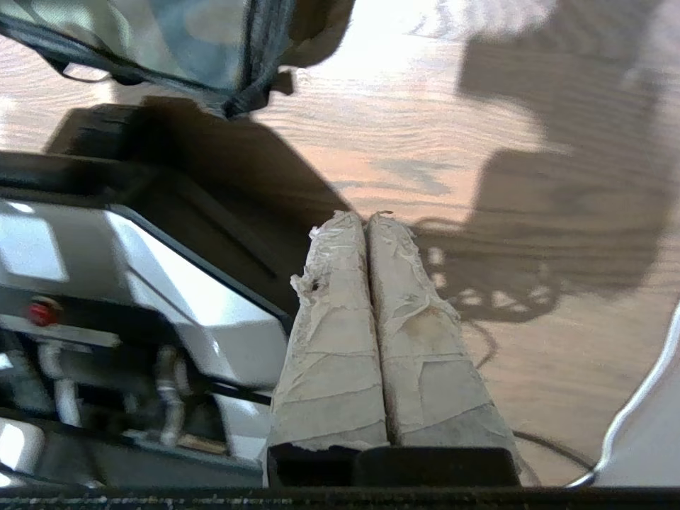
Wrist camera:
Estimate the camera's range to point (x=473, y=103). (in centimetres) 48.0 centimetres
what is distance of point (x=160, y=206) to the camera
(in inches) 13.9 inches
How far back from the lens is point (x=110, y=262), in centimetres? 36.1 centimetres
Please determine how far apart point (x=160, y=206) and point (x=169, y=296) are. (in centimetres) 7.6 centimetres
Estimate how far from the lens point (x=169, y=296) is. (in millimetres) 375 millimetres
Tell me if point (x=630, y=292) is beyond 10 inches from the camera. yes
